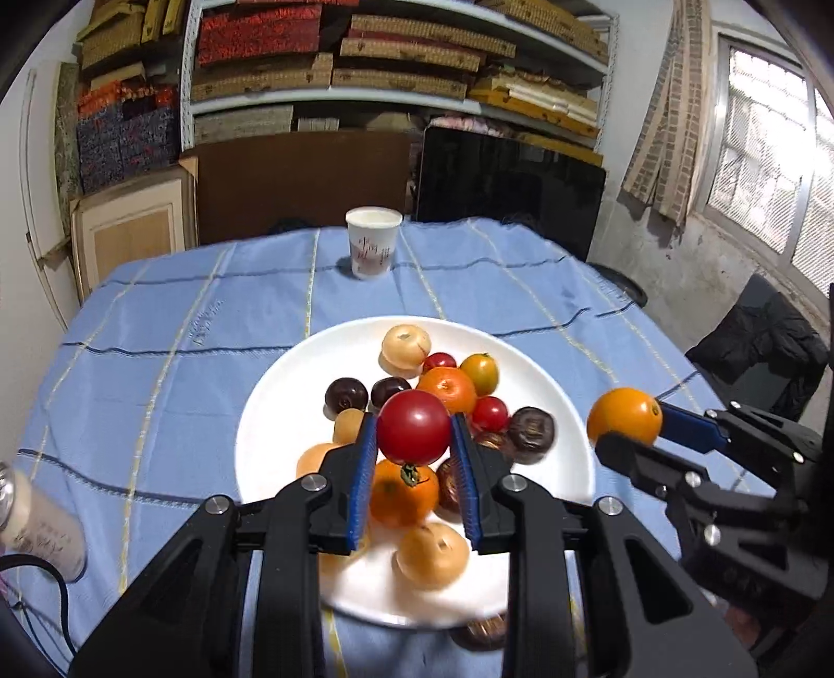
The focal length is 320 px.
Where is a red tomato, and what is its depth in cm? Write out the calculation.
Location: (415, 424)
Edge pixels: (377, 427), (451, 427)
Size in pixels = 451 - 377 = 74 px
Real size ~ 2.7 cm
Distance = focal length * real size / size in pixels = 320 * 2.7 / 74 = 11.7 cm
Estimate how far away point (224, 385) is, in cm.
25.8
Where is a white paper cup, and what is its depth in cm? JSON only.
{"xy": [371, 227], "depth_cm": 36.8}
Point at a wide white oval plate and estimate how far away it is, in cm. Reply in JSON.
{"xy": [282, 420], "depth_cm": 21.8}
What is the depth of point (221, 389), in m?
0.253
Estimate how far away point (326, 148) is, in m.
0.995
